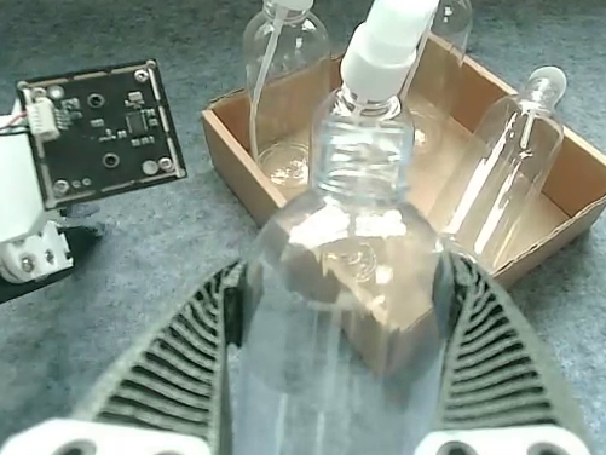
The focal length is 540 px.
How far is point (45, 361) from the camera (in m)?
0.225
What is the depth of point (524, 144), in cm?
26.5
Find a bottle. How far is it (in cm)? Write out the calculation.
Position in the image: (284, 39)
Edge pixels: (243, 37), (329, 41)
Apparent size = √((329 − 243)² + (41 − 37)²) = 86 px
Real size ≈ 3.8 cm
Depth = focal length × real size / apparent size = 540 × 3.8 / 86 = 23.9 cm
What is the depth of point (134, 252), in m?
0.266
